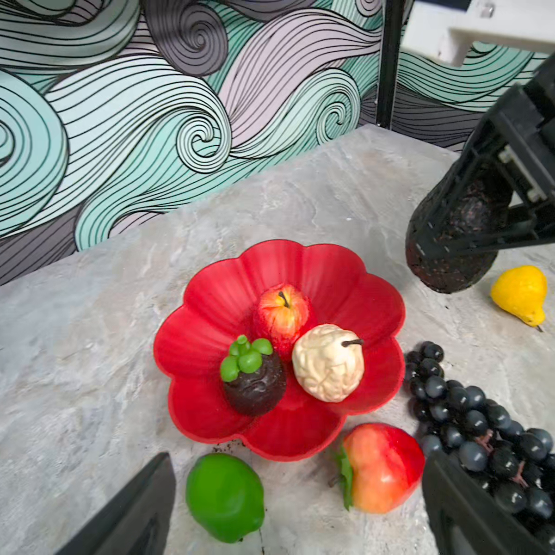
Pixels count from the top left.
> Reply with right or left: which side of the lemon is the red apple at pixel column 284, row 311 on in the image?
left
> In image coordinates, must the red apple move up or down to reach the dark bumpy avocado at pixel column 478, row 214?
up
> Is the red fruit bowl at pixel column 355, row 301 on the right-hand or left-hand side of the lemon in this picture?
left
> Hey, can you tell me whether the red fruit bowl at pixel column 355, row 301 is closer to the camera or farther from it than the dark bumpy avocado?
farther
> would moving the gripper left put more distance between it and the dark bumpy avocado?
Yes
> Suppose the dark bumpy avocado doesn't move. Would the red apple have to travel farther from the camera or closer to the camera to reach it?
closer
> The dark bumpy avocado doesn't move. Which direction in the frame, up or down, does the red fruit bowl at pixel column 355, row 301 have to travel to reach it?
up
